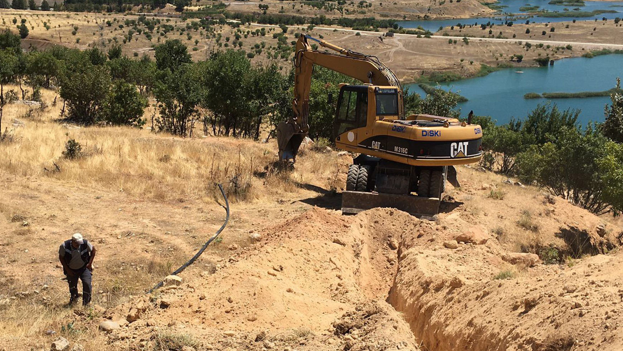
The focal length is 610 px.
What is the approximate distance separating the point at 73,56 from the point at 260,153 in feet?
92.4

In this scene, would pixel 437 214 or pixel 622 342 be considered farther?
pixel 437 214

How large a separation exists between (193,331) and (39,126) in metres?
20.4

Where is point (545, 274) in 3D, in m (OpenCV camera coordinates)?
(3.86, 1.62, 10.03)

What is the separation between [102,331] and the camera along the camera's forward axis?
29.6ft

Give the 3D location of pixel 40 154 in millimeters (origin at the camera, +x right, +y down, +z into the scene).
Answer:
(-8399, -637, 18920)

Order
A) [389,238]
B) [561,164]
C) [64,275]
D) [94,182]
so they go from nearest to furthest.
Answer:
[64,275] → [389,238] → [94,182] → [561,164]

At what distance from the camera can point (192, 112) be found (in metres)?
31.3

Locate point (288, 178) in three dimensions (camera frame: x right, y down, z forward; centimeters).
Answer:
(-71, 8, 1908)

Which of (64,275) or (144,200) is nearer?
(64,275)

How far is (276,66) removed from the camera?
3168cm

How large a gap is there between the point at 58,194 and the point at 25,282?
4864mm

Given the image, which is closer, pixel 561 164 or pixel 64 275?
pixel 64 275

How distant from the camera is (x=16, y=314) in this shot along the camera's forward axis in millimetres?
9704

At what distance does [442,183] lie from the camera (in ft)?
54.9

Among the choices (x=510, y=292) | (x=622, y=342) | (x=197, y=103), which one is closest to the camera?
(x=622, y=342)

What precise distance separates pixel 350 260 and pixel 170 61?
140 ft

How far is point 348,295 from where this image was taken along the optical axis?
35.0 ft

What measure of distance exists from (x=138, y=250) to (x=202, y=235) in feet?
5.24

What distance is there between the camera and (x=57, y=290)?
11.0 metres

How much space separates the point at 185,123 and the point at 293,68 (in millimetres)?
6849

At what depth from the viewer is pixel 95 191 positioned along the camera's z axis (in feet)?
53.8

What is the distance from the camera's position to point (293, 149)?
64.4ft
